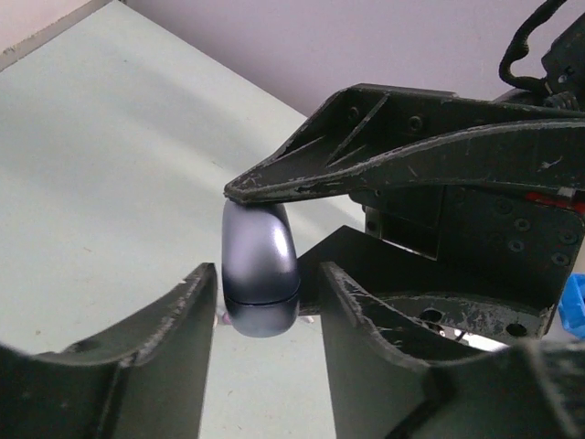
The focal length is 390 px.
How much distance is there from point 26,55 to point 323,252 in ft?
1.953

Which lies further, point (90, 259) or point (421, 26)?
point (421, 26)

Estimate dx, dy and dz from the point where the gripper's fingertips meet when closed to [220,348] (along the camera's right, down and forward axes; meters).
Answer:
(-0.076, 0.135, 0.316)

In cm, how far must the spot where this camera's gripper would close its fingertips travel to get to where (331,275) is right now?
3.2

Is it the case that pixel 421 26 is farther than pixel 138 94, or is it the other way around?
pixel 421 26

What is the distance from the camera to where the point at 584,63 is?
0.183 metres

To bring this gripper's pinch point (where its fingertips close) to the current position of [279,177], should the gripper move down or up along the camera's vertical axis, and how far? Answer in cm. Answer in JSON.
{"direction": "up", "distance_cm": 3.4}

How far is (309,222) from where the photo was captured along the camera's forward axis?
2.122 ft

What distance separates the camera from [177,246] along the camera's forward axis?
508 mm

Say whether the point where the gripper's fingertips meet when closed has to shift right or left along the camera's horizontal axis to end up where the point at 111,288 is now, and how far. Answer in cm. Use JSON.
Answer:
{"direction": "left", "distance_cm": 19.6}

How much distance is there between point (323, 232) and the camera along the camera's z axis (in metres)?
0.651

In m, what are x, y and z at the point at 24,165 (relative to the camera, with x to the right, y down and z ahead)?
(-0.329, -0.066, 0.462)

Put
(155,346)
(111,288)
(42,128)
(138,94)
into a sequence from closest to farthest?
1. (155,346)
2. (111,288)
3. (42,128)
4. (138,94)

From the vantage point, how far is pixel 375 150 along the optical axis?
15.5 cm

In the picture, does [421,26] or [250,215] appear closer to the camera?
[250,215]

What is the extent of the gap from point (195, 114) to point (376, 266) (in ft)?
1.789

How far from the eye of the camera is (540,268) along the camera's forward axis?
0.521 feet

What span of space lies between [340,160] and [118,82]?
1.890 ft

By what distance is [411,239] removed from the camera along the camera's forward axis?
201 mm

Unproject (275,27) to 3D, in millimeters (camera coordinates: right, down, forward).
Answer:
(-33, -363, 743)

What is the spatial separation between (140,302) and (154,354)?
0.414 m

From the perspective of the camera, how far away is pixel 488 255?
17.0 cm

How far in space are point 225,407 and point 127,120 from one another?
1.386 ft

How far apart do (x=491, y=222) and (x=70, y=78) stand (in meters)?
0.613

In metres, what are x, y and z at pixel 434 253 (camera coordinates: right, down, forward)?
(0.067, 0.016, 0.190)

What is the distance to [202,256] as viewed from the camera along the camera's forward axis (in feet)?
1.696

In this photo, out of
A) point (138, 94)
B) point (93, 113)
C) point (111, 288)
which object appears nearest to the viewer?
point (111, 288)
